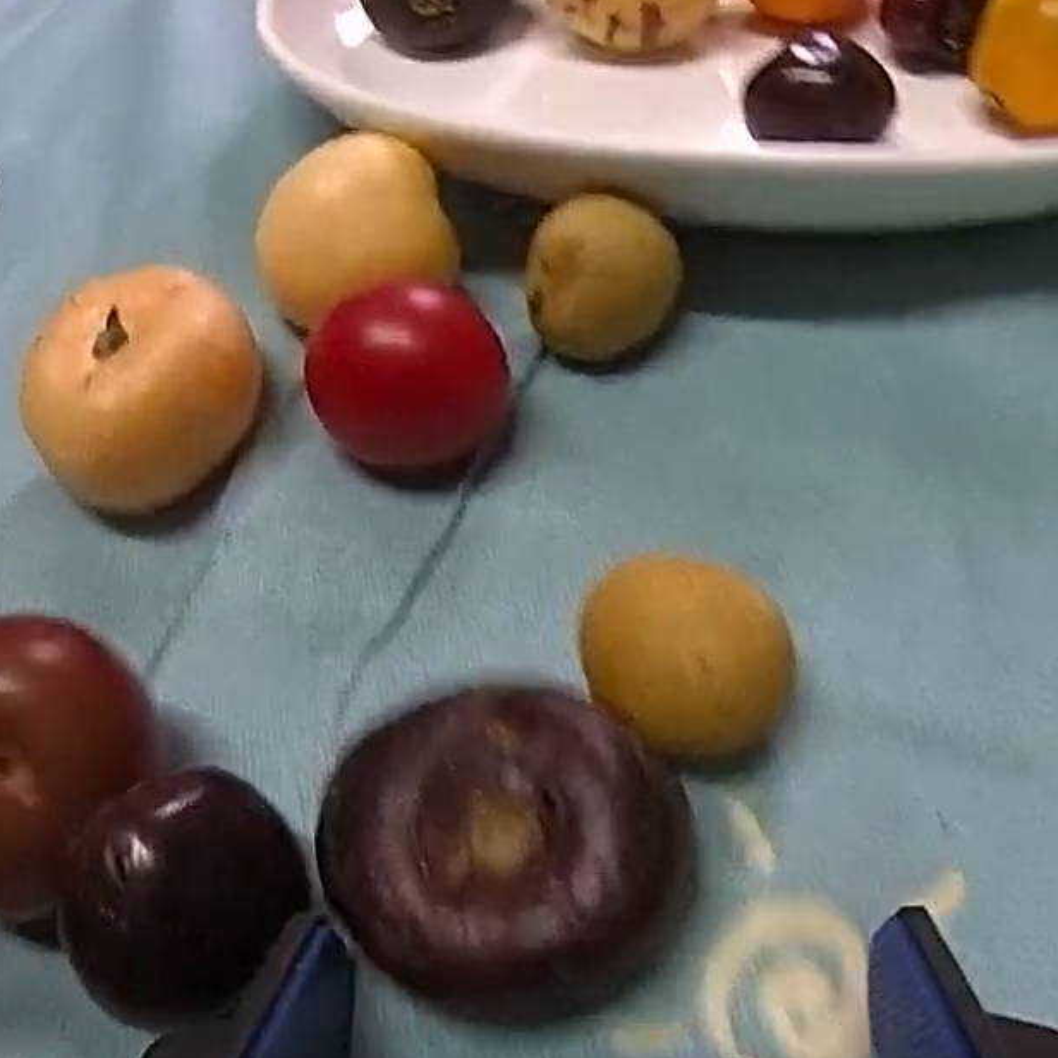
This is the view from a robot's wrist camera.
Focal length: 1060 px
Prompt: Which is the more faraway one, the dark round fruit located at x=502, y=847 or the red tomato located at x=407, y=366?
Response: The red tomato is farther.

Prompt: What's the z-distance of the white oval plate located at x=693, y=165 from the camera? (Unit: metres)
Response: Close to 0.16 m.

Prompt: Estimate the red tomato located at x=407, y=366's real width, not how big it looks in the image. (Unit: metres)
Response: Somewhere near 0.03 m.

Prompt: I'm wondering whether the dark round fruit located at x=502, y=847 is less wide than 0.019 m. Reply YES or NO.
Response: NO.

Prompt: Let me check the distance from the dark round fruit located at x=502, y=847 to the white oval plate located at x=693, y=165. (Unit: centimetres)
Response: It comes to 11 cm.

